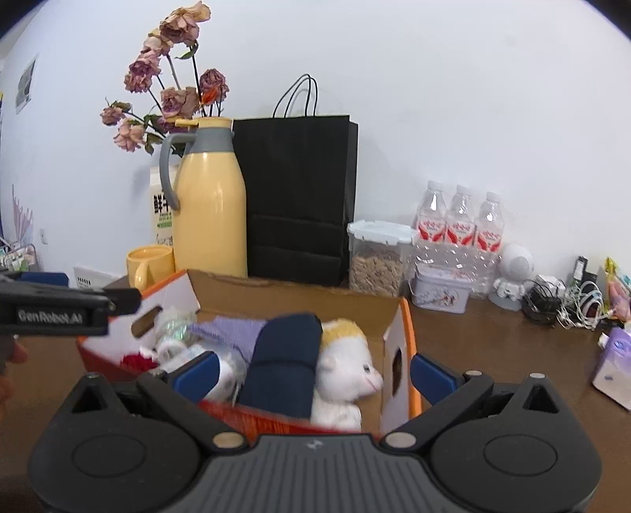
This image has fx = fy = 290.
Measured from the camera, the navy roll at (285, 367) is twenty-five centimetres away.
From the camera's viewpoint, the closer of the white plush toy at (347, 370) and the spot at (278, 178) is the white plush toy at (347, 370).
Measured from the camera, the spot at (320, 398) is twenty-four centimetres away.
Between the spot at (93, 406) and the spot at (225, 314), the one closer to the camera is the spot at (93, 406).
